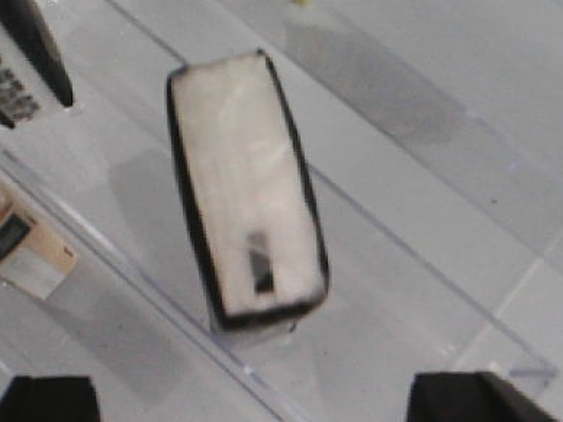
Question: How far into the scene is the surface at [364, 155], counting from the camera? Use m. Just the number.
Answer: 0.311

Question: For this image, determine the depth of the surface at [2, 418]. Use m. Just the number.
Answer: 0.099

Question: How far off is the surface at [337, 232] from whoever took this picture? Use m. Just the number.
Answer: 0.301

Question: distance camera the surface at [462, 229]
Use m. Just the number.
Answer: 0.304

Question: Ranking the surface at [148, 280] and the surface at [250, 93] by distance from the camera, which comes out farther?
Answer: surface at [148, 280]

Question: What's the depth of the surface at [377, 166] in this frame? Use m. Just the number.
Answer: 0.310

